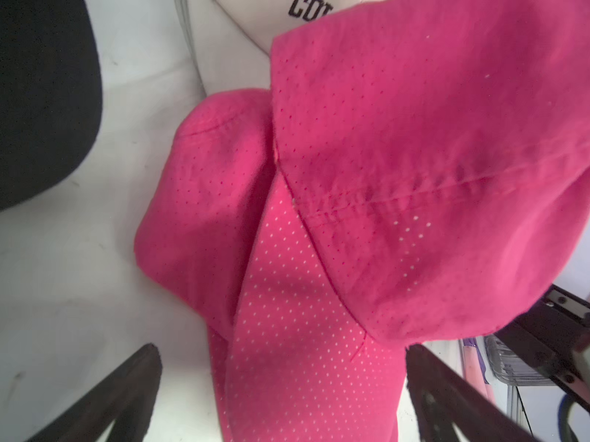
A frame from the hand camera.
> What is the depth value of the point at (95, 71)?
That's 10 centimetres.
> closest to cam between the point at (527, 109) and the point at (404, 419)?
That would be the point at (527, 109).
> From the camera's point of view, is the point at (448, 167) or the point at (507, 410) farther away?
That would be the point at (507, 410).
> How far is the point at (244, 31) from where the picture was taken?
Around 17 centimetres.
